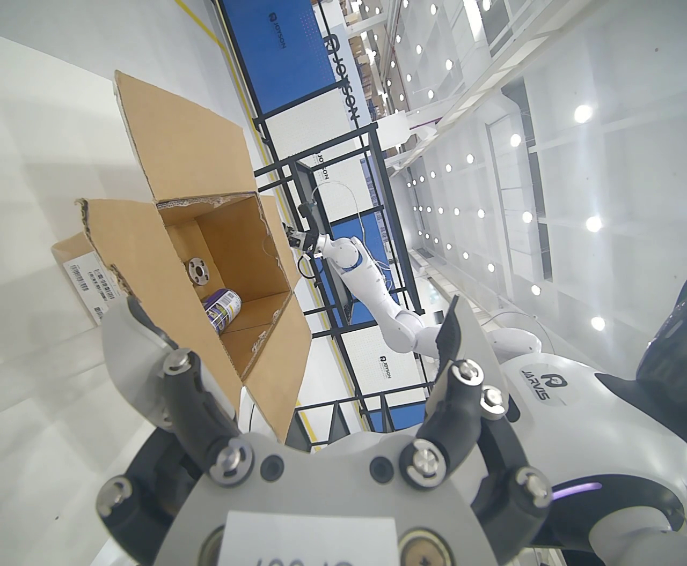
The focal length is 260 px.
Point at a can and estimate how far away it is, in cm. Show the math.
Pixel: (223, 305)
Edges: (212, 293), (232, 320)
Size in pixels = √((232 − 212)² + (320 − 293)²) = 34 px
Real size ≈ 6.3 cm
Distance = focal length × real size ÷ size in pixels = 260 × 6.3 ÷ 34 = 48.2 cm
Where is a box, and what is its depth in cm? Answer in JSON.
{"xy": [220, 223], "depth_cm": 55.2}
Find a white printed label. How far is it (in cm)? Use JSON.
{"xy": [96, 285], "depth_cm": 29.2}
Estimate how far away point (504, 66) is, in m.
3.493
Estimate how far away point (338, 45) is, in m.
2.708
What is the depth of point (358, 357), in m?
3.615
